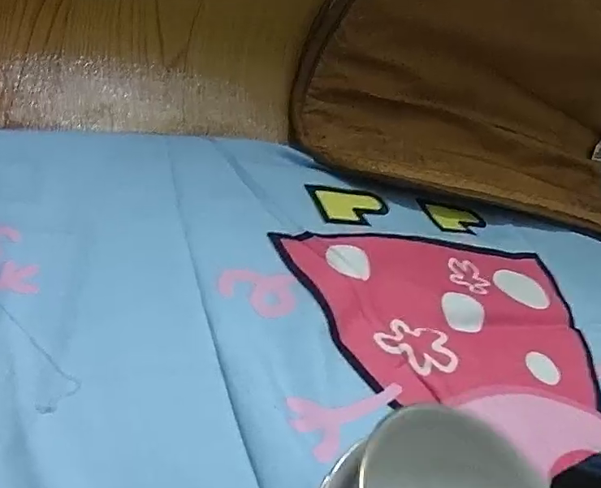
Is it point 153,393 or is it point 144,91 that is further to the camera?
point 144,91

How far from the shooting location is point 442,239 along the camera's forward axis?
0.395 meters

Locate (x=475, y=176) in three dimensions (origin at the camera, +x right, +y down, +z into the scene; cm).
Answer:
(14.0, -5.8, 47.7)

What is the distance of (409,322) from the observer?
0.315 meters

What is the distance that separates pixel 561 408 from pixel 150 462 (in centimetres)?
22.2

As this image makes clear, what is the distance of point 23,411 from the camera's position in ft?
0.658

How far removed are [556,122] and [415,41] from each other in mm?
207

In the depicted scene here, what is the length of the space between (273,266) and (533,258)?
0.690ft

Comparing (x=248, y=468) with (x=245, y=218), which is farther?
(x=245, y=218)

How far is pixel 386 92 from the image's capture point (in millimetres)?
477

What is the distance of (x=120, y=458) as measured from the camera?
200mm

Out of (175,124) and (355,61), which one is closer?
(175,124)

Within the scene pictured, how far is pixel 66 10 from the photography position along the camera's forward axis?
0.364 m

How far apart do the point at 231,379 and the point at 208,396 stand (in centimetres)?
1.5

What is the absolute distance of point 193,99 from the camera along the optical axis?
424 mm

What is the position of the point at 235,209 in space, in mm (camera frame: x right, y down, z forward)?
(-37, -20, 345)

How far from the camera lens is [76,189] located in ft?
1.026

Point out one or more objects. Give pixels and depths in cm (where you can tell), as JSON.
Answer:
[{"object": "white bowl", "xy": [447, 474]}, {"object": "blue cartoon sheet", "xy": [122, 334], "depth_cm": 24.5}]
